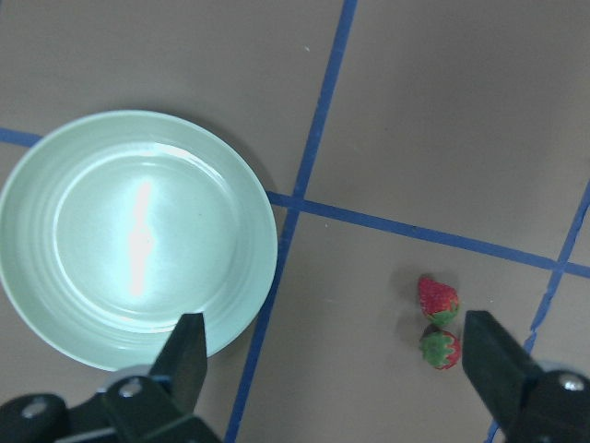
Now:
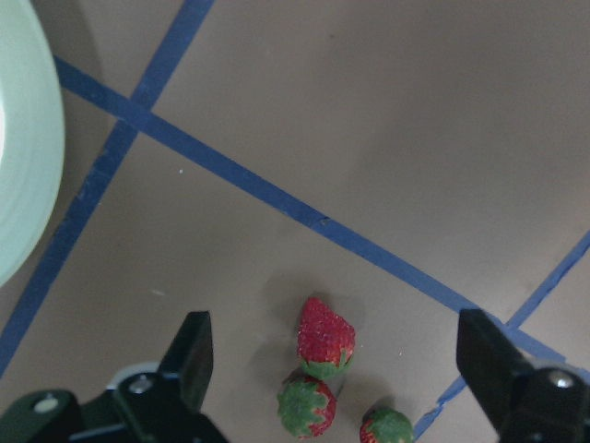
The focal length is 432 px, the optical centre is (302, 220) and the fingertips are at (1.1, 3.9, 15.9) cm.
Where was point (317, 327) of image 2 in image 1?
[431, 292]
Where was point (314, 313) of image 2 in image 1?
[426, 285]
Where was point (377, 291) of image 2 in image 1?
[461, 262]
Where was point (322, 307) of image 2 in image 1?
[429, 281]
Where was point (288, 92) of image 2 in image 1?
[372, 165]
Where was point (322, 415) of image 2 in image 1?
[452, 348]
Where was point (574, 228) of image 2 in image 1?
[576, 185]
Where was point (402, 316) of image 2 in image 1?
[483, 274]
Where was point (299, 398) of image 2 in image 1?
[433, 342]
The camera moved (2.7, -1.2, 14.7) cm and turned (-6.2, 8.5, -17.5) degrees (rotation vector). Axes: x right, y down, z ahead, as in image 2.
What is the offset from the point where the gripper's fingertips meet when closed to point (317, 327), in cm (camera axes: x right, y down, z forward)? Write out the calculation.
Match in image 1: (431, 292)
Lens distortion: small
Without the rotation = (431, 292) rotated by (6.2, -8.5, 17.5) degrees = (344, 268)
Disparity in y = 268 - 327 = -59 px
Pixels from centre = 268 - 220 = 48 px
Depth = (focal length · move down - pixels from centre · move ahead) / disparity = (432 · (-1.2) - 48 · 14.7) / (-59) = (-518.4 - 705.6) / (-59) = -1224 / (-59) = 20.7 cm
Right of the camera = (x - centre x) · depth / focal length = (317 - 302) · 20.7 / 432 = 0.7 cm
Down from the camera = (y - centre y) · depth / focal length = (327 - 220) · 20.7 / 432 = 5.1 cm
From the fingertips = (right, down, depth) - fingertips = (0.7, 5.1, 20.7) - (1.1, 3.9, 15.9) = (-0.4, 1.2, 4.8) cm
Between the fingers? no
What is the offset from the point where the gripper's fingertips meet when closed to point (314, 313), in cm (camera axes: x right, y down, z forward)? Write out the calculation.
Match in image 1: (426, 285)
Lens distortion: small
Without the rotation = (426, 285) rotated by (6.2, -8.5, 17.5) degrees = (342, 261)
Disparity in y = 261 - 313 = -52 px
Pixels from centre = 261 - 220 = 41 px
Depth = (focal length · move down - pixels from centre · move ahead) / disparity = (432 · (-1.2) - 41 · 14.7) / (-52) = (-518.4 - 602.7) / (-52) = -1121.1 / (-52) = 21.6 cm
Right of the camera = (x - centre x) · depth / focal length = (314 - 302) · 21.6 / 432 = 0.6 cm
Down from the camera = (y - centre y) · depth / focal length = (313 - 220) · 21.6 / 432 = 4.7 cm
From the fingertips = (right, down, depth) - fingertips = (0.6, 4.7, 21.6) - (1.1, 3.9, 15.9) = (-0.5, 0.8, 5.7) cm
Between the fingers? no
